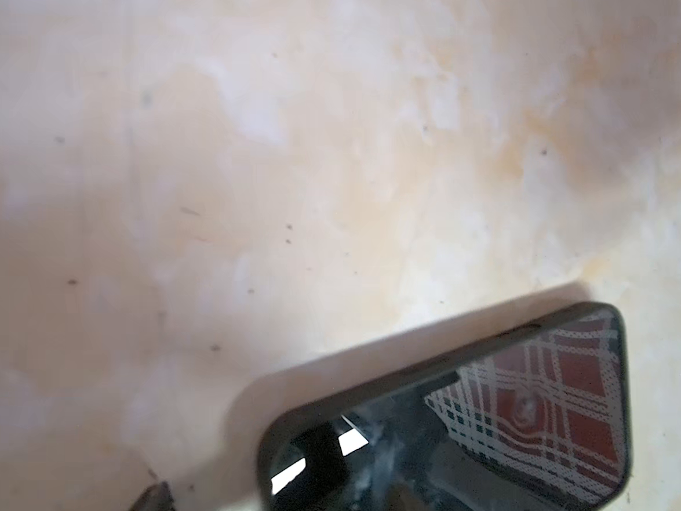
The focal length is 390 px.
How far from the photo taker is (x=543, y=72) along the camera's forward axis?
0.160 metres

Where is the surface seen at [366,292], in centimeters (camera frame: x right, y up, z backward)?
(0.7, -1.1, -12.1)

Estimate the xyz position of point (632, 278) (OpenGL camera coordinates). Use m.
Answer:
(0.120, -0.010, -0.188)

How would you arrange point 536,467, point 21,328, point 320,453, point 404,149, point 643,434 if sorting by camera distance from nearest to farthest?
point 21,328
point 320,453
point 404,149
point 536,467
point 643,434

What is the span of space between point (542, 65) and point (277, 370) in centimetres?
13.9

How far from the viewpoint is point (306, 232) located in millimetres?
111

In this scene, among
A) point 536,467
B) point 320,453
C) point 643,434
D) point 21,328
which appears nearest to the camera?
point 21,328

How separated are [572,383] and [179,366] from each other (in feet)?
0.480

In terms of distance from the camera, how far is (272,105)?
0.349 ft

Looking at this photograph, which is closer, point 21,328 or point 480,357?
point 21,328

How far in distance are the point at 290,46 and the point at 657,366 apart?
20.4 cm

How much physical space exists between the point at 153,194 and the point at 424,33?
96mm

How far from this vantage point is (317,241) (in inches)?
4.43

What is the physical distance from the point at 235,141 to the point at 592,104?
0.145m

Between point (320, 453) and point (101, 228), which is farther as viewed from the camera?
point (320, 453)

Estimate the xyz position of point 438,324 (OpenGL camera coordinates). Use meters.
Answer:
(0.031, -0.022, -0.135)

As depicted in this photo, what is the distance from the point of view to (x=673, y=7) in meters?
0.201

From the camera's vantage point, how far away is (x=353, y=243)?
11.8 centimetres

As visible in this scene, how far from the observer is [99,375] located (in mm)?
83

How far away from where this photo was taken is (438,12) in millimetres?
136

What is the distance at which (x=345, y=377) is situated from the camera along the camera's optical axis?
11.7 cm

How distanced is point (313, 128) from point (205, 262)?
4.7 cm

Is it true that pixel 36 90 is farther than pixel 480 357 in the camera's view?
No
